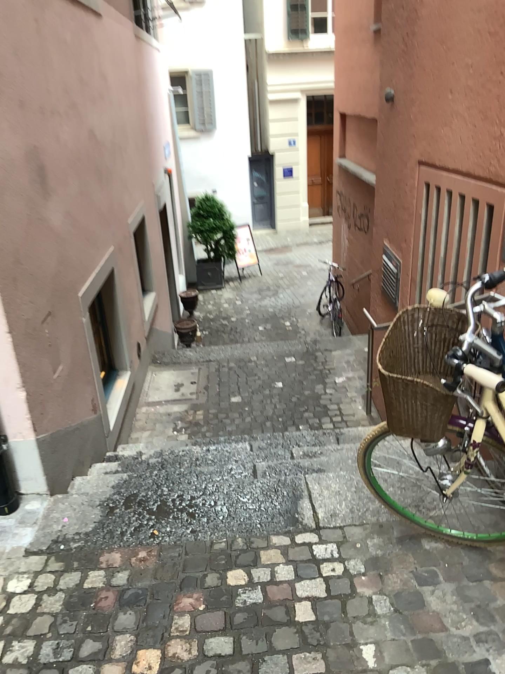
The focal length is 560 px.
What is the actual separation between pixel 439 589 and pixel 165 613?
994 mm

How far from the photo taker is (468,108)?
2.71 m

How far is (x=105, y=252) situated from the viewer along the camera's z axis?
14.3 ft

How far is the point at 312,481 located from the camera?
280cm

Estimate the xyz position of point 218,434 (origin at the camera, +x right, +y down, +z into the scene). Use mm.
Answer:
(-257, 813, 4367)

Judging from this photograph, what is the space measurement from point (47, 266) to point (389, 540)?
2119 mm

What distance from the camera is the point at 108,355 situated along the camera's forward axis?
444 centimetres

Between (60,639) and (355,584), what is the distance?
1062mm

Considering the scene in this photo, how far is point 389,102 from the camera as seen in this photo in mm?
3957

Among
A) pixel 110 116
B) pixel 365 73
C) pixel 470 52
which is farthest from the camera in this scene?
pixel 110 116

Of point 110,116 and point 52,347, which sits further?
point 110,116

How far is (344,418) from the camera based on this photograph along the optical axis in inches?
180

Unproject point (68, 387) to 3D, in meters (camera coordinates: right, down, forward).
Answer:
(-1.02, 0.32, 3.14)

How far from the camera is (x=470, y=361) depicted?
5.42 ft

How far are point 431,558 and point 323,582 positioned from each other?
17.4 inches

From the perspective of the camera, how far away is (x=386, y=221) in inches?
169

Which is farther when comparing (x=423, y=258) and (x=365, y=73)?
(x=365, y=73)

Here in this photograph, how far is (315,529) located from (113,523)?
0.91 meters

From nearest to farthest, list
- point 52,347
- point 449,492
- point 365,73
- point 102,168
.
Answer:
point 449,492 < point 52,347 < point 365,73 < point 102,168

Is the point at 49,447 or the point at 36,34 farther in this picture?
the point at 36,34

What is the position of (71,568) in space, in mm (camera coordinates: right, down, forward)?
(-728, 965, 2271)

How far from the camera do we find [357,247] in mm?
4734

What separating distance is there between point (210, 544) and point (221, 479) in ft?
1.90
